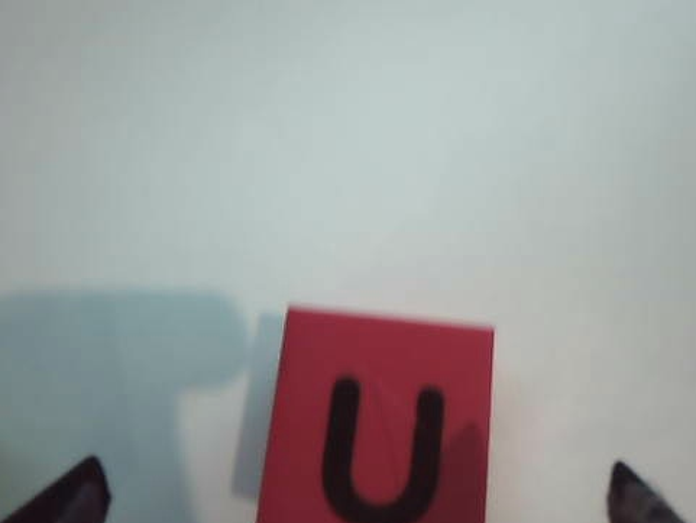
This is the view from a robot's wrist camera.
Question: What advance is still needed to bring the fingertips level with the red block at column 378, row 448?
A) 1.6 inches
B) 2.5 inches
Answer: A)

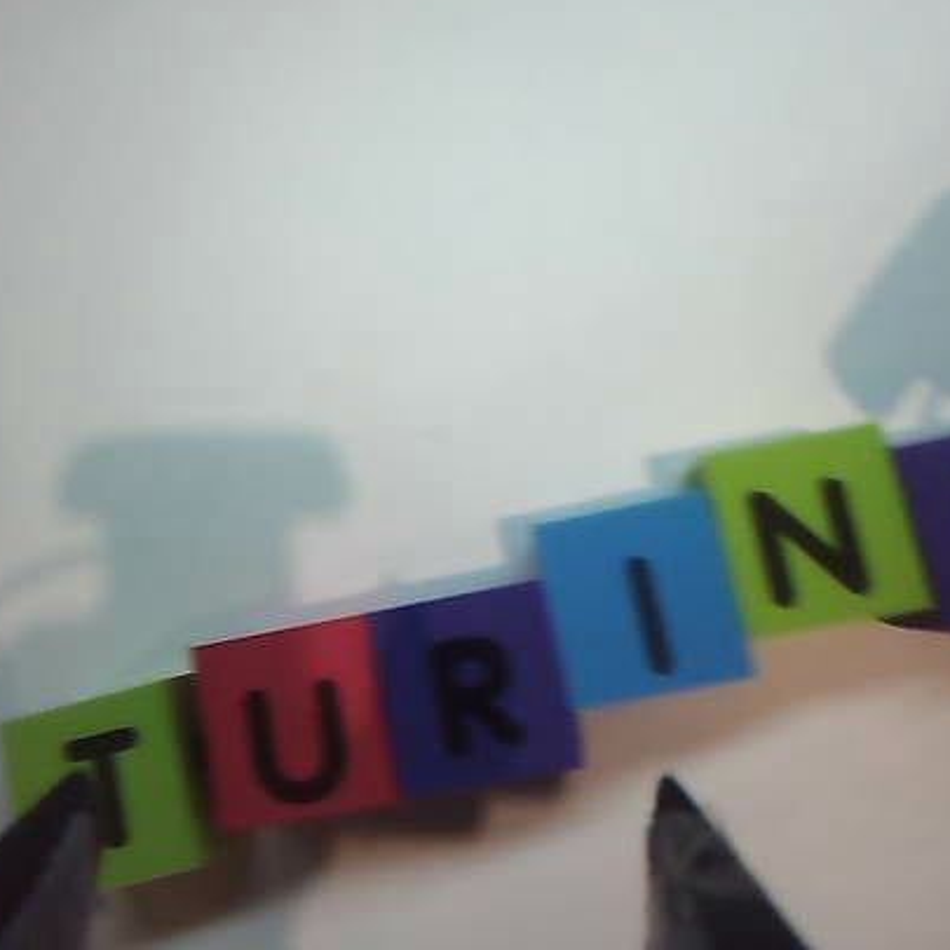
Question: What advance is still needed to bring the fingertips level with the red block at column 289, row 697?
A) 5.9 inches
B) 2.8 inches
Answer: A)

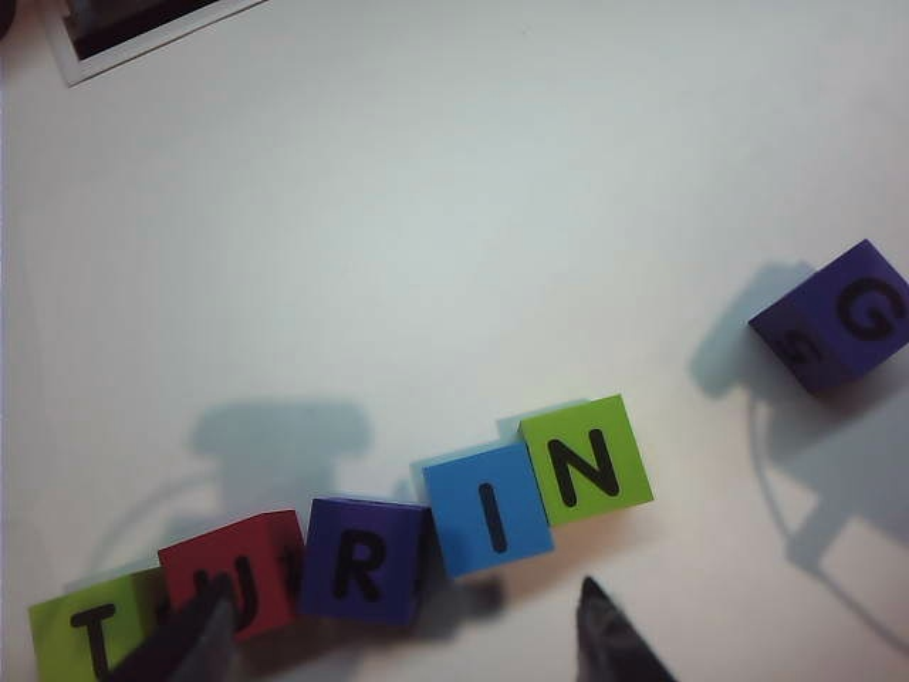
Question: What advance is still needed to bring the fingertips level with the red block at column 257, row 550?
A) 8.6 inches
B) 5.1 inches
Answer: B)

